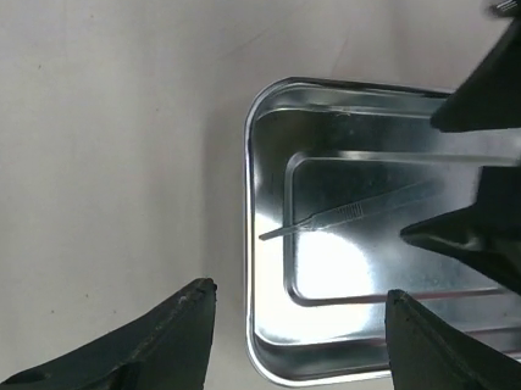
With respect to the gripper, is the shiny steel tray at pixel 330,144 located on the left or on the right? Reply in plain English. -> In the photo, the shiny steel tray at pixel 330,144 is found to the right of the gripper.
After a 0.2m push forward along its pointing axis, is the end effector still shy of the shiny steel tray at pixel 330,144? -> no
